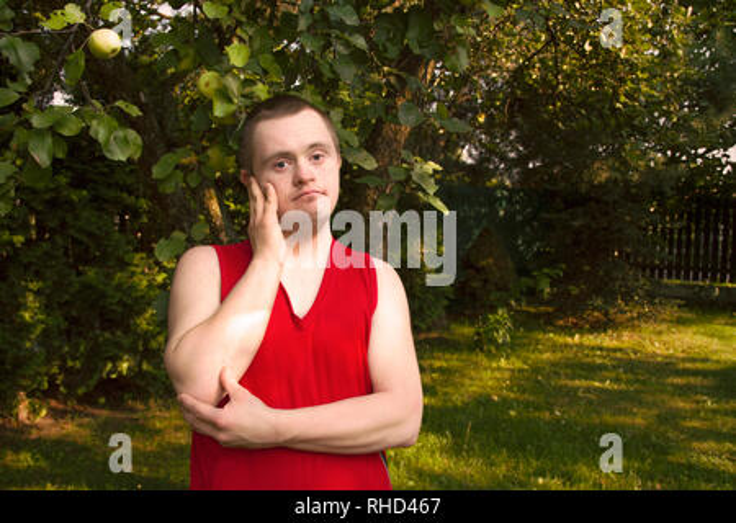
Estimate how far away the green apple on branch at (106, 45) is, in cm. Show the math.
Edge pixels: (87, 43), (122, 43)
Real span ~ 9.6 cm
Span in pixels = 122 - 87 = 35 px
Focal length ~ 620 px
Distance from the camera = focal length * real span / span in pixels = 620 * 9.6 / 35 = 170.1 cm
